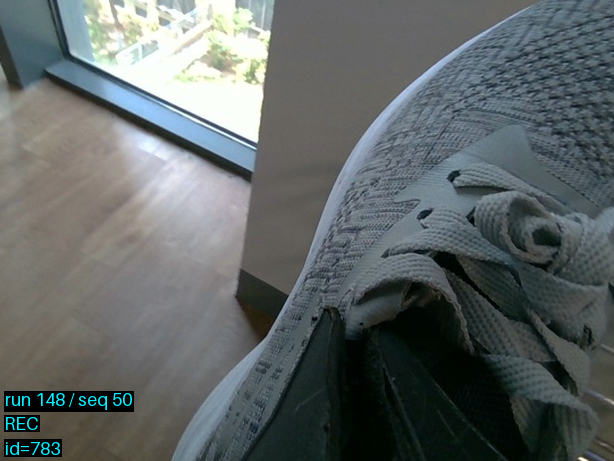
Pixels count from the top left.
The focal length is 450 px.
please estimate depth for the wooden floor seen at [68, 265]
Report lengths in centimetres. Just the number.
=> 93.9
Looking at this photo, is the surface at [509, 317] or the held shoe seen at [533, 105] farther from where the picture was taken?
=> held shoe seen at [533, 105]
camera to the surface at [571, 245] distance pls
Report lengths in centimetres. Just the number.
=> 8.7
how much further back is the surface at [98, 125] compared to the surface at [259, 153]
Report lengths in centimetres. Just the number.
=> 59.0
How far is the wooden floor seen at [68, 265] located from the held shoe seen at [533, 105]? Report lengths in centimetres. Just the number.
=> 99.6
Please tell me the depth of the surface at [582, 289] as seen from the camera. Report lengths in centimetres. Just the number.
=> 8.7
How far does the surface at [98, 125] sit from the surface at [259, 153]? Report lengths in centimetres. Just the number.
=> 79.6
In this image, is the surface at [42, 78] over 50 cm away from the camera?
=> Yes.
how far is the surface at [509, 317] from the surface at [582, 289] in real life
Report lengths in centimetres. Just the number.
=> 1.4
